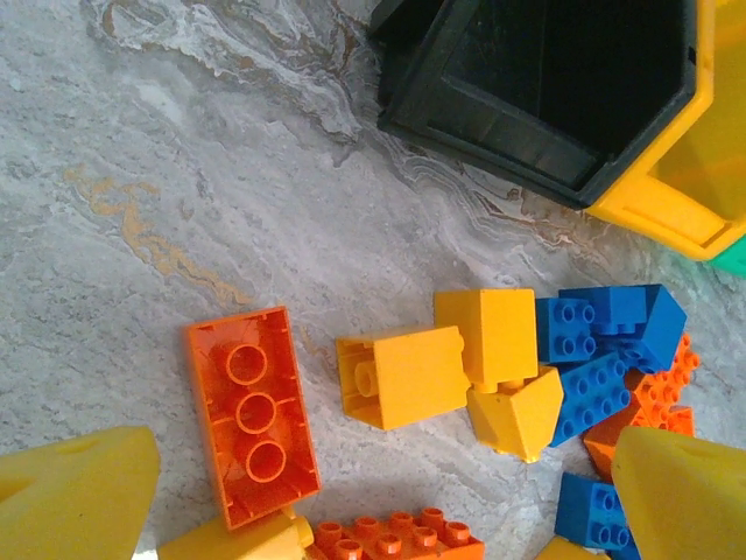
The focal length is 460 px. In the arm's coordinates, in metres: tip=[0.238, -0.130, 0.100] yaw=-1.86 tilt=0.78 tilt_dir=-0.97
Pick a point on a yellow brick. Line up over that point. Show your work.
Yellow brick: pixel (402, 378)
Where the gripper would land: (277, 410)
Offset right in the picture ≈ 0.041 m
Offset up in the picture ≈ 0.009 m
Picture right, in the arm's axes = (cos(yaw), sin(yaw)) = (cos(-1.86), sin(-1.86)) = (-0.285, -0.958)
Picture up, in the arm's axes = (-sin(yaw), cos(yaw)) = (0.958, -0.285)
Move = offset right × picture right + offset up × picture up = 0.041 × (-0.285, -0.958) + 0.009 × (0.958, -0.285) = (-0.003, -0.042) m
New position = tip + move = (0.238, -0.130) + (-0.003, -0.042) = (0.235, -0.172) m
Distance to move = √((-0.003)² + (-0.042)²) = 0.042 m
Already lined up (within 0.02 m)? 0.042 ≥ 0.02, so no
